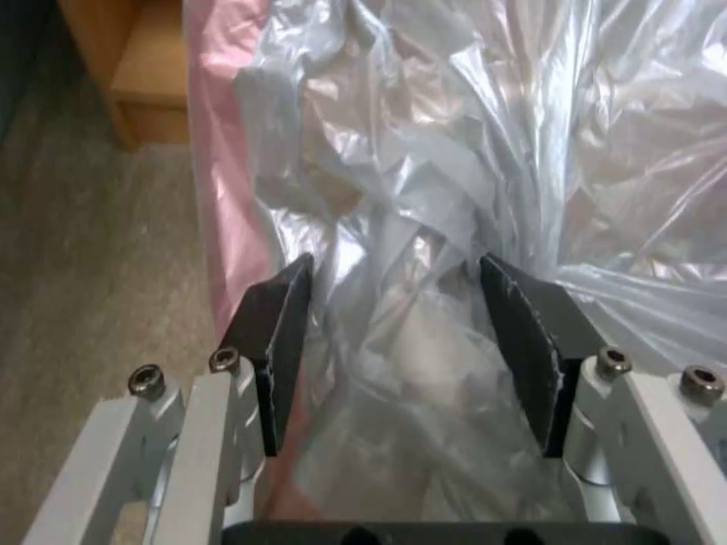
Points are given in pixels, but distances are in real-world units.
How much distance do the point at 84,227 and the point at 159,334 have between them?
0.132 metres

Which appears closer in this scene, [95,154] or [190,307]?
[190,307]

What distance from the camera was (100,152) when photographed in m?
0.421

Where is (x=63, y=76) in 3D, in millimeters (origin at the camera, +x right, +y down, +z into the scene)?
(-376, -183, 452)

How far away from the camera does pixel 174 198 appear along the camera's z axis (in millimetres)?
411

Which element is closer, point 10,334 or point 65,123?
point 10,334

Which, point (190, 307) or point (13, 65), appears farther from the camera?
point (13, 65)

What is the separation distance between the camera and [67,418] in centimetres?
31.5

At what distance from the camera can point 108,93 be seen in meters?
0.383

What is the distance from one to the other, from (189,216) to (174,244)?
0.030m

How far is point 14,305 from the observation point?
346 mm

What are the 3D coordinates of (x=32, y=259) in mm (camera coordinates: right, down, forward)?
(-335, -9, 364)

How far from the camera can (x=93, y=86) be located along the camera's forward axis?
0.452m

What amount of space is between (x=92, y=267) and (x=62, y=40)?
0.893ft

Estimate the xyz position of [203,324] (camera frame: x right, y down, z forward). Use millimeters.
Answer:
(-159, 39, 360)

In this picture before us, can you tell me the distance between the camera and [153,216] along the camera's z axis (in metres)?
0.399

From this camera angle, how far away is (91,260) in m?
0.371

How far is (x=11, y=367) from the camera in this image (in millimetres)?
326

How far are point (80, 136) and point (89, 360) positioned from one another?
0.216m

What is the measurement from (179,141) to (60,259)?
0.508ft

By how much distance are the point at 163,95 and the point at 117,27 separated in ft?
0.241
